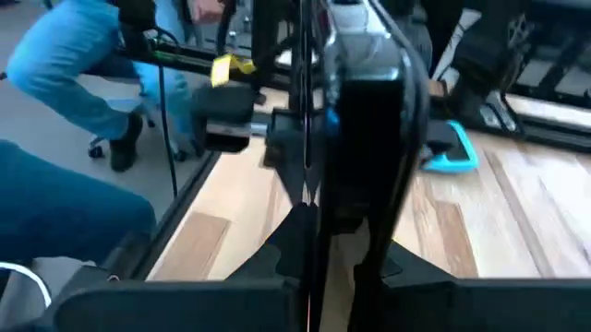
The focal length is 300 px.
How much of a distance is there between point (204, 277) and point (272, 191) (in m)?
0.129

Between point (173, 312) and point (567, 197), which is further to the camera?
point (567, 197)

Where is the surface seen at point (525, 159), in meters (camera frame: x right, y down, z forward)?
(0.377, -0.013, 0.481)

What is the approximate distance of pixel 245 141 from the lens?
0.709 ft

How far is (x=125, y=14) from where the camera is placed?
1.692ft

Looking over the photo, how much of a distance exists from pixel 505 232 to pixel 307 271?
399mm

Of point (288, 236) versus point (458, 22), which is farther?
point (458, 22)

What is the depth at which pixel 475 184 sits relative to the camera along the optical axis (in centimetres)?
42.1

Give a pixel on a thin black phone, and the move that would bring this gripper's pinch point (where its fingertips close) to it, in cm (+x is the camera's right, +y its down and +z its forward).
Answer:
[364, 120], offset (0.0, -2.6, -6.5)

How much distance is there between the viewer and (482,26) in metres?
0.427

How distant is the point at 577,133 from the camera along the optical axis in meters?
0.539

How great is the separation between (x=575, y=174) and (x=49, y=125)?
7.036 feet

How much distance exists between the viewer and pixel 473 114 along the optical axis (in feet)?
1.682

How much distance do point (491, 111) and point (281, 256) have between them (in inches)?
23.87

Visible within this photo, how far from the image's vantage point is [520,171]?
1.499ft

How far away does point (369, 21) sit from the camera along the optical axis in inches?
2.09

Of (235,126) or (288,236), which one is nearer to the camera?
(288,236)

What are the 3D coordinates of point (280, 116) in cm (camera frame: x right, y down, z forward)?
(-1.0, -3.4, 20.1)
